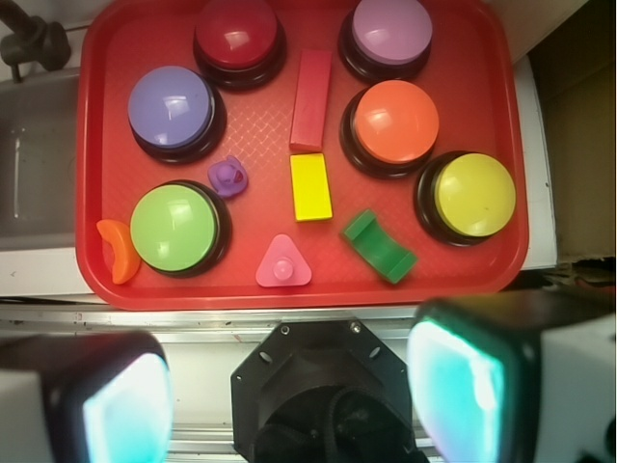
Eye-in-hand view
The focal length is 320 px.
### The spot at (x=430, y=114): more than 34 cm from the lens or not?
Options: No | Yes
No

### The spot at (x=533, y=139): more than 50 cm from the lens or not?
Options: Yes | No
No

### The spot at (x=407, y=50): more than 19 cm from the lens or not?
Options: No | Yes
Yes

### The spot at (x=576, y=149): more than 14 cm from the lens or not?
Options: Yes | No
Yes

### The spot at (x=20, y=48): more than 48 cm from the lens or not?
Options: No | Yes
No

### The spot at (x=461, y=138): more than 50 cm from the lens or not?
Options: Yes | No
No

